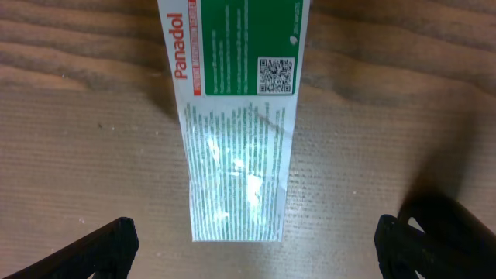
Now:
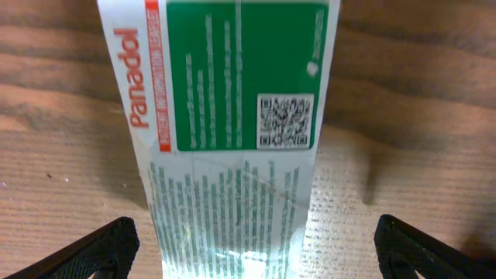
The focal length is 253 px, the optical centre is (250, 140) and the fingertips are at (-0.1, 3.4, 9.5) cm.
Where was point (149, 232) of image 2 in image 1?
[174, 171]
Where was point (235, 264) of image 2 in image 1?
[242, 178]
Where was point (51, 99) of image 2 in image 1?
[104, 66]
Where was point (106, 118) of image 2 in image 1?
[144, 79]
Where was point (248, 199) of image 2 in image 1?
[251, 129]
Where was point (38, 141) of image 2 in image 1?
[93, 98]
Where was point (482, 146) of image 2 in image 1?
[424, 102]
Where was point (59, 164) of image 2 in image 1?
[107, 116]
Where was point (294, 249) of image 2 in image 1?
[282, 170]
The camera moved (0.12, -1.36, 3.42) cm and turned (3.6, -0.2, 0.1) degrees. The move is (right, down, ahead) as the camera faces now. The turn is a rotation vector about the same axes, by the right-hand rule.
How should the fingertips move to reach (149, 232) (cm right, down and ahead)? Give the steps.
Same point in image 1: (174, 171)
Lens distortion: small
With the camera's turn undone = (174, 171) rotated by (-3.6, 0.2, -0.1) degrees = (174, 187)
Parallax in y = 187 - 232 = -45 px
Pixels from centre = 187 - 140 = 47 px
Depth = (focal length * move down - pixels from centre * move ahead) / parallax = (253 * (-1.36) - 47 * 3.42) / (-45) = (-344.08 - 160.74) / (-45) = -504.82 / (-45) = 11.2 cm
Right of the camera = (x - centre x) * depth / focal length = (149 - 250) * 11.2 / 253 = -4.5 cm
Down from the camera = (y - centre y) * depth / focal length = (232 - 140) * 11.2 / 253 = 4.1 cm
From the fingertips = (right, down, depth) - fingertips = (-4.5, 4.1, 11.2) - (-0.1, 3.4, 9.5) = (-4.4, 0.7, 1.7) cm
Between the fingers? maybe
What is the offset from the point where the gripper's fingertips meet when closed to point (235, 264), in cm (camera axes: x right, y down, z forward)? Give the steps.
Same point in image 1: (242, 178)
Lens distortion: small
With the camera's turn undone = (242, 178) rotated by (-3.6, 0.2, -0.1) degrees = (243, 194)
Parallax in y = 194 - 264 = -70 px
Pixels from centre = 194 - 140 = 54 px
Depth = (focal length * move down - pixels from centre * move ahead) / parallax = (253 * (-1.36) - 54 * 3.42) / (-70) = (-344.08 - 184.68) / (-70) = -528.76 / (-70) = 7.6 cm
Right of the camera = (x - centre x) * depth / focal length = (235 - 250) * 7.6 / 253 = -0.5 cm
Down from the camera = (y - centre y) * depth / focal length = (264 - 140) * 7.6 / 253 = 3.7 cm
From the fingertips = (right, down, depth) - fingertips = (-0.5, 3.7, 7.6) - (-0.1, 3.4, 9.5) = (-0.4, 0.3, -1.9) cm
Between the fingers? yes
